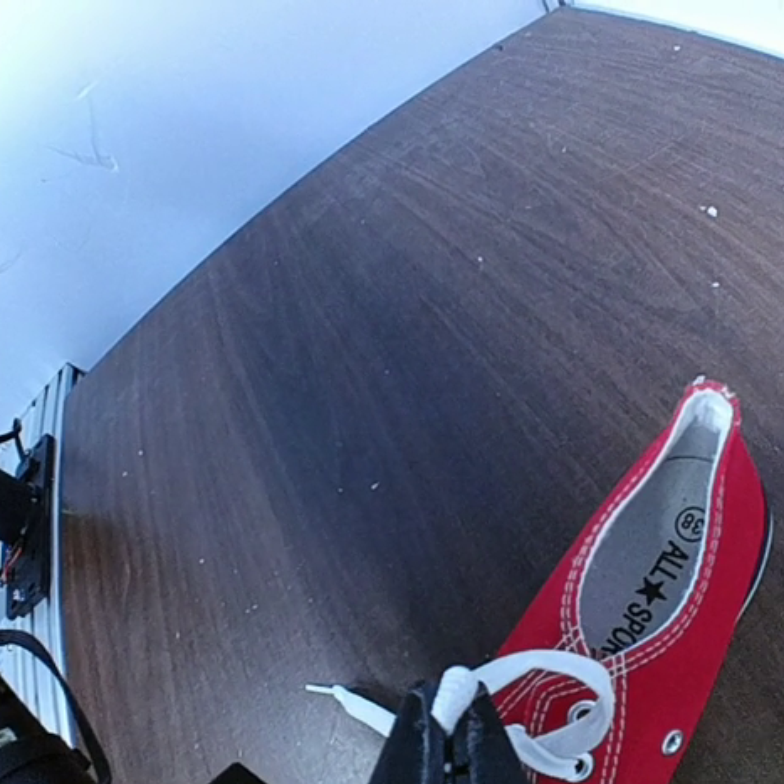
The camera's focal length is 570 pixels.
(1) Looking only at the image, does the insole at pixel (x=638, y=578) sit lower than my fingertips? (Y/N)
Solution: N.
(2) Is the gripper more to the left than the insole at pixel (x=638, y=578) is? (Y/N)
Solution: Y.
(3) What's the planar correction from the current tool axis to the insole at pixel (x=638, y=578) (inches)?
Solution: right by 2.7 and down by 1.9
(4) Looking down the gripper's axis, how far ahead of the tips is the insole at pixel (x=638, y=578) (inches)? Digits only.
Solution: 3.4
